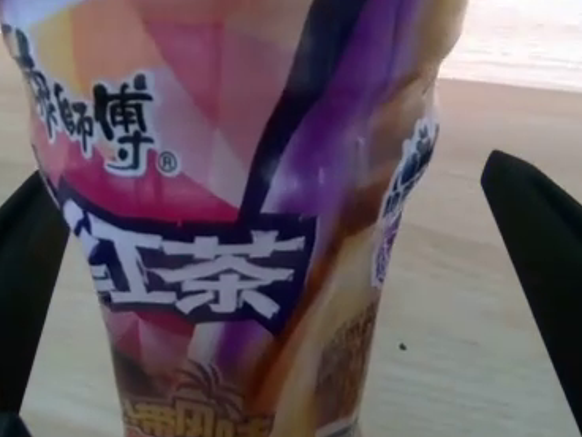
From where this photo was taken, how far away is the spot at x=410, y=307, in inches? 8.8 inches
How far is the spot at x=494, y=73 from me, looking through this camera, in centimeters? 41.6 centimeters
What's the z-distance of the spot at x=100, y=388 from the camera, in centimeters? 18.5 centimeters
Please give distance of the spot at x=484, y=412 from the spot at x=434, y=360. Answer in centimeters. 2.4 centimeters
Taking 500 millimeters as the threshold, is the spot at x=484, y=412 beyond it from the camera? no
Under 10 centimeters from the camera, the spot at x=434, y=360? no
